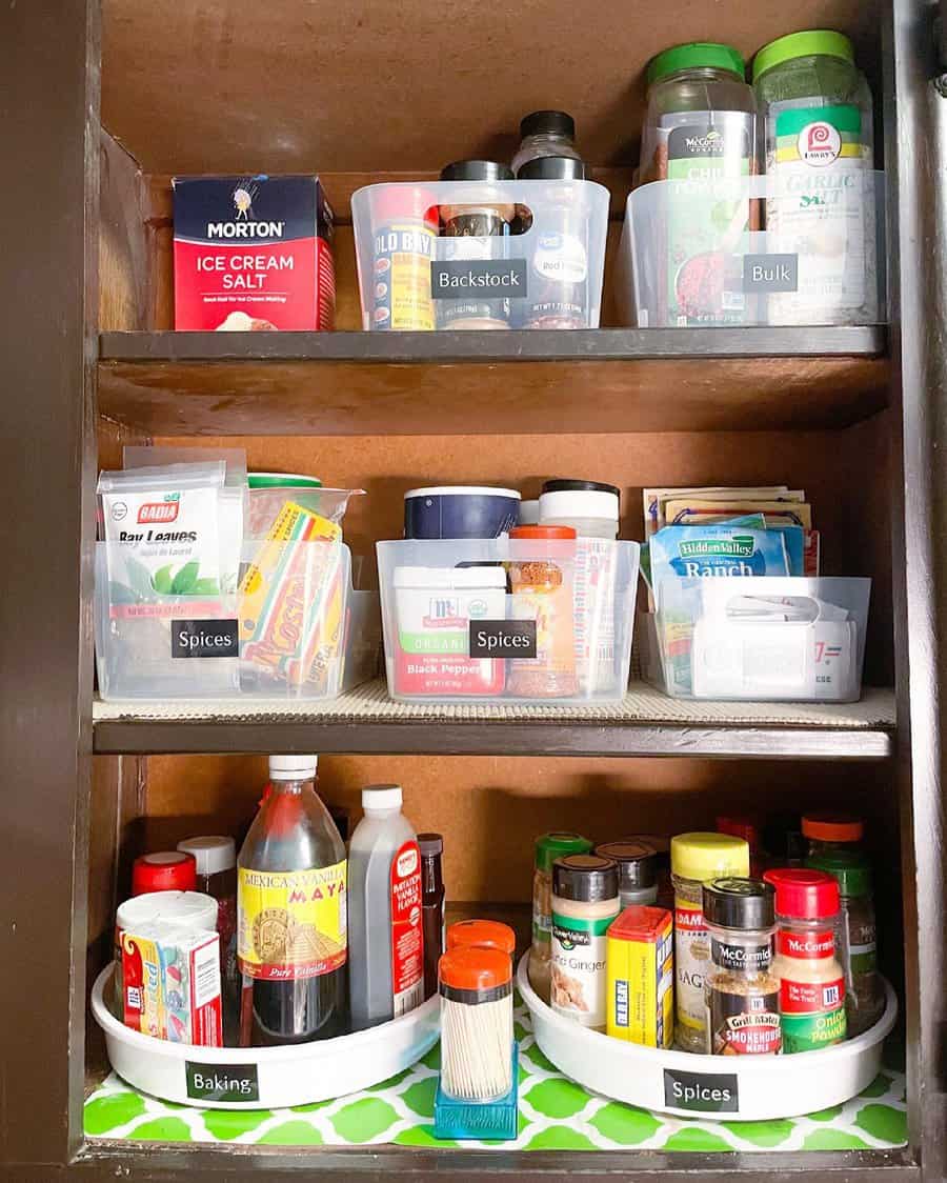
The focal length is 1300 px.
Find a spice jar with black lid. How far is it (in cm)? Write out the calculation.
Pixel: (742, 967)
Edges: (737, 878), (746, 1053)
Size in the image = sqrt((746 - 737)**2 + (1053 - 878)**2) = 175 px
Actual size ~ 11.1 cm
Depth = focal length * actual size / size in the image = 1300 * 11.1 / 175 = 82.5 cm
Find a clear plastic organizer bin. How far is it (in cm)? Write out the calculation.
Pixel: (238, 627)
Edges: (96, 635), (380, 620)
Size in the image = sqrt((380 - 96)**2 + (635 - 620)**2) = 284 px
Actual size ~ 18.9 cm
Depth = focal length * actual size / size in the image = 1300 * 18.9 / 284 = 86.5 cm
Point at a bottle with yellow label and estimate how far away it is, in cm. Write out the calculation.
Pixel: (290, 915)
Edges: (290, 1042), (294, 756)
Size in the image = sqrt((294 - 290)**2 + (1042 - 756)**2) = 286 px
Actual size ~ 19.2 cm
Depth = focal length * actual size / size in the image = 1300 * 19.2 / 286 = 87.3 cm
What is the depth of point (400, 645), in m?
0.859
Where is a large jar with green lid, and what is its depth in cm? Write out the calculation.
Pixel: (820, 177)
Edges: (805, 32), (833, 323)
Size in the image = sqrt((833 - 805)**2 + (323 - 32)**2) = 292 px
Actual size ~ 19.0 cm
Depth = focal length * actual size / size in the image = 1300 * 19.0 / 292 = 84.6 cm
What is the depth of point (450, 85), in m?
0.946
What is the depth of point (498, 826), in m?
1.066
